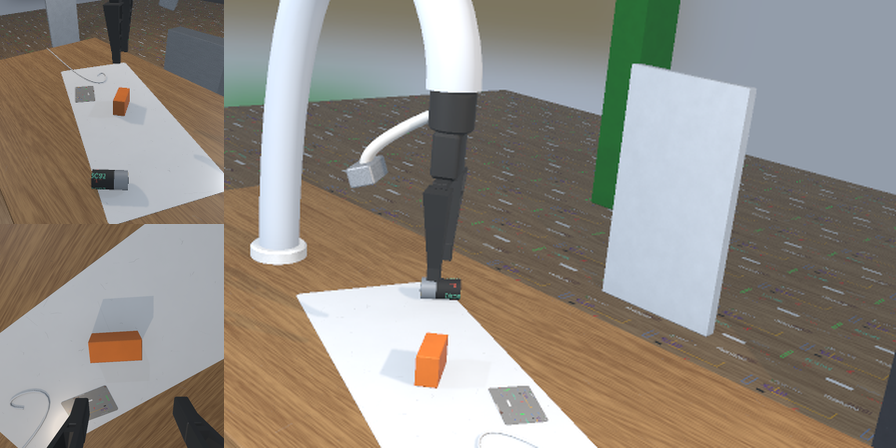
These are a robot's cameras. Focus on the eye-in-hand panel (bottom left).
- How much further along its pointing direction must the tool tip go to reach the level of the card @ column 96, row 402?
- Roughly 13.9 cm.
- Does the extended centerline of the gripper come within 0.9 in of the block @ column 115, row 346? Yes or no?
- yes
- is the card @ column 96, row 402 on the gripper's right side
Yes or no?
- no
